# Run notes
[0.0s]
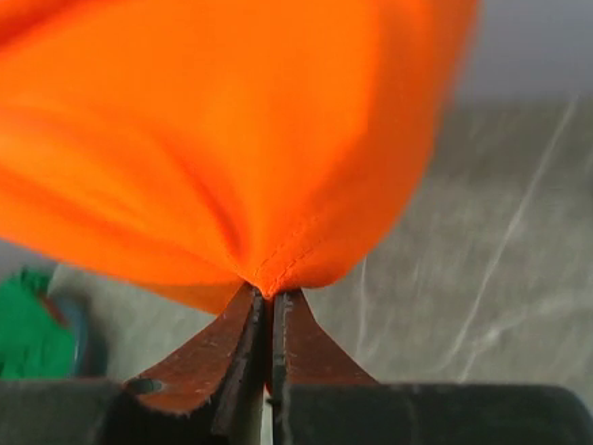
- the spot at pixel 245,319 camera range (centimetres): 10.5
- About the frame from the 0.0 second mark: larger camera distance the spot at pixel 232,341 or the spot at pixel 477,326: spot at pixel 477,326
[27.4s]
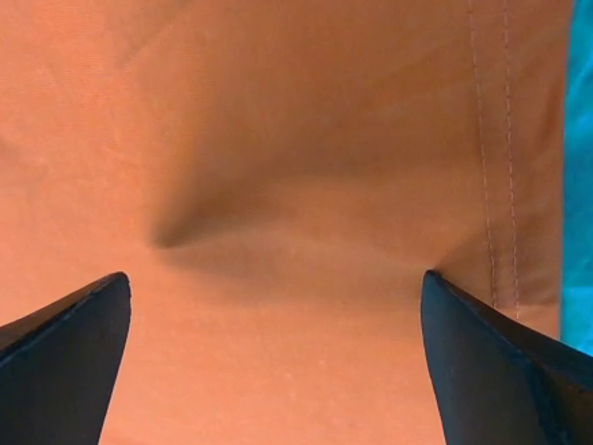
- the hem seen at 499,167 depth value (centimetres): 12.3
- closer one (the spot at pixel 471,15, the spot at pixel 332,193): spot at pixel 471,15
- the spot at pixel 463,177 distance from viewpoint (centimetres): 12.7
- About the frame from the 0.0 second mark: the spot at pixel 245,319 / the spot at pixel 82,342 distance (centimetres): 72.2
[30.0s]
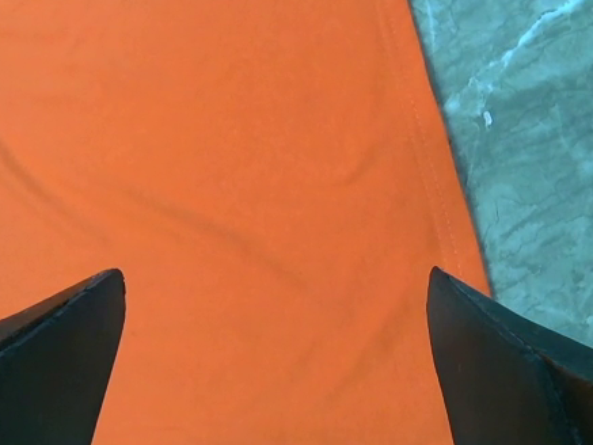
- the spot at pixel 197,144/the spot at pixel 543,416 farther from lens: spot at pixel 197,144
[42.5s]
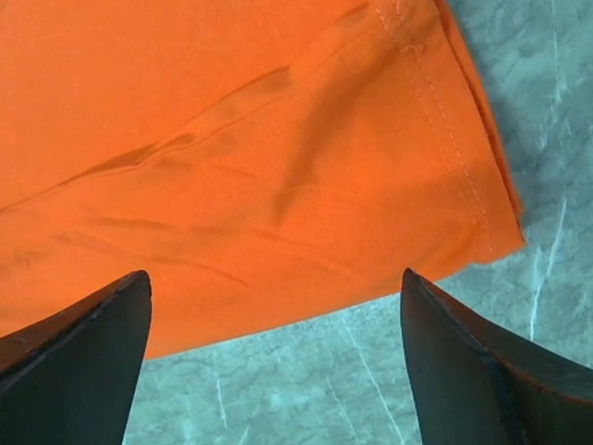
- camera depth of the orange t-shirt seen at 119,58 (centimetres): 26.0
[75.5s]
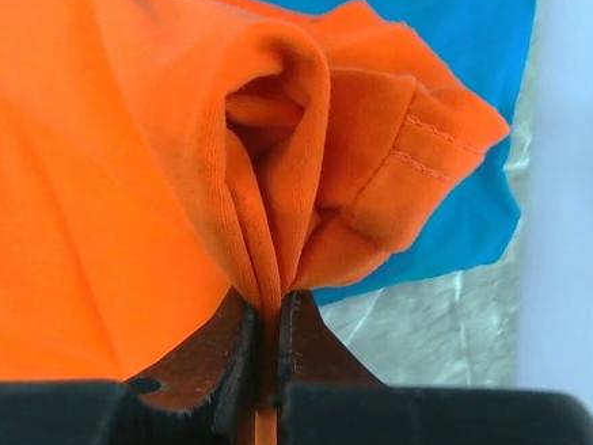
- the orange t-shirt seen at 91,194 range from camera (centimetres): 19.5
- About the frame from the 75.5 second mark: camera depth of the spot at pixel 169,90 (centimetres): 11.9
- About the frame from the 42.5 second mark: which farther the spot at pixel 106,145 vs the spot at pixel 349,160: spot at pixel 106,145
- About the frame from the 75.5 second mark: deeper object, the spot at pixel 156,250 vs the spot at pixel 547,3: spot at pixel 547,3
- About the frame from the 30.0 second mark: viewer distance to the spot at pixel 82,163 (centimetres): 38.9
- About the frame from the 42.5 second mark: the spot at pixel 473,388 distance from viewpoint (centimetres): 8.6
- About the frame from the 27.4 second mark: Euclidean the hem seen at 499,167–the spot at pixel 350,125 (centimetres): 3.6
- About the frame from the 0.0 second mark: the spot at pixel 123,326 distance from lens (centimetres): 79.9
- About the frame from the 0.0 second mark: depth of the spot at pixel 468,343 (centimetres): 54.2
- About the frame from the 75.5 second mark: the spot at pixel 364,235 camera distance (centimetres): 14.4
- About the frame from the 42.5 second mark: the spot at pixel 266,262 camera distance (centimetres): 25.7
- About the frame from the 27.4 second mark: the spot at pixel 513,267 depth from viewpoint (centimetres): 14.0
